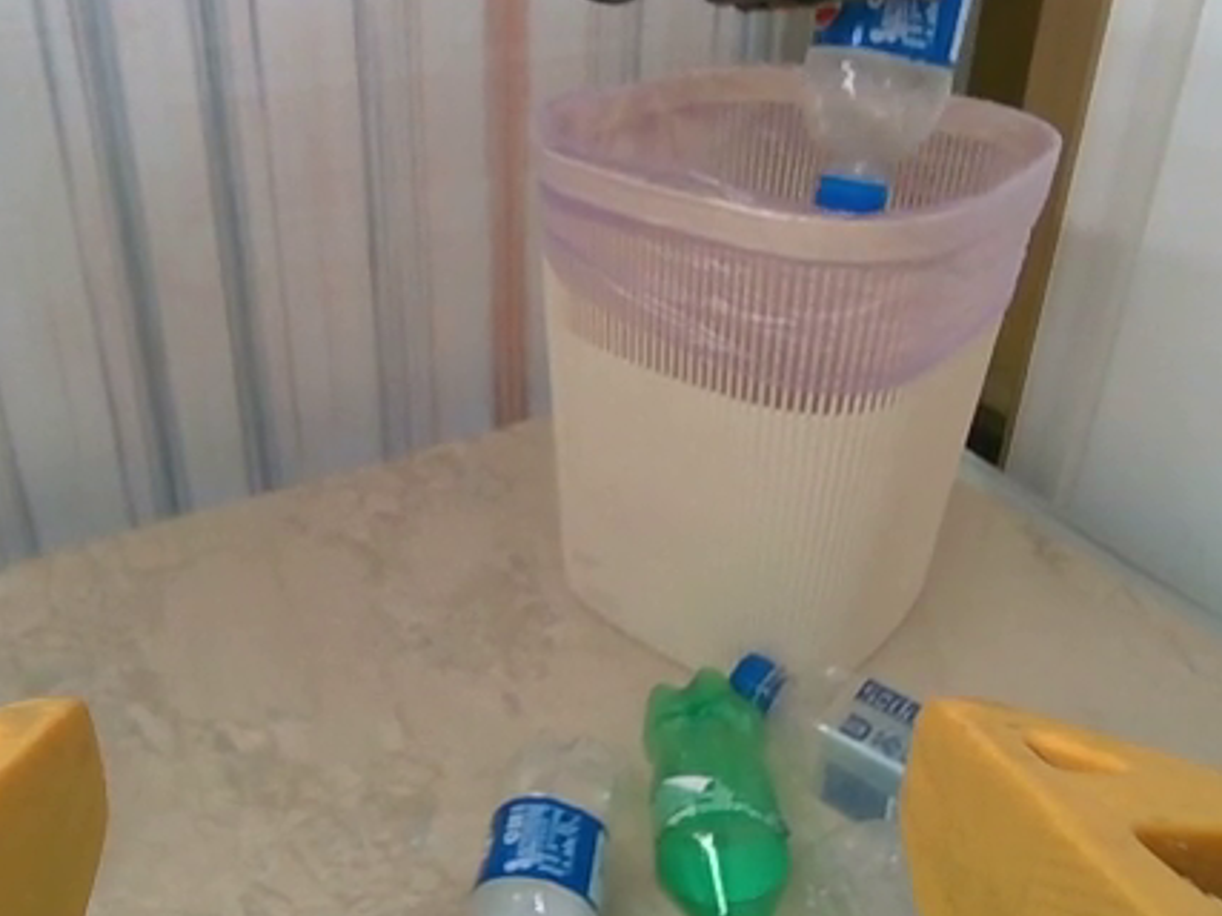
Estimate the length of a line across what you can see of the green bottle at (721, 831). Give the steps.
Actual span ≈ 5.9 cm
Edges: (655, 835), (784, 828)
Span in pixels = √((784 - 655)² + (835 - 828)²) = 129 px
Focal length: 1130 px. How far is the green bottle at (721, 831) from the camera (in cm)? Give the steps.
Depth = focal length × actual span / span in pixels = 1130 × 5.9 / 129 = 51.7 cm
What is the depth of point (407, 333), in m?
0.926
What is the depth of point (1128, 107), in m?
0.777
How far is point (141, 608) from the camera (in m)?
0.726
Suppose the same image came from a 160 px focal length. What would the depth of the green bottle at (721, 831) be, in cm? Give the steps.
Depth = focal length × actual span / span in pixels = 160 × 5.9 / 129 = 7.3 cm
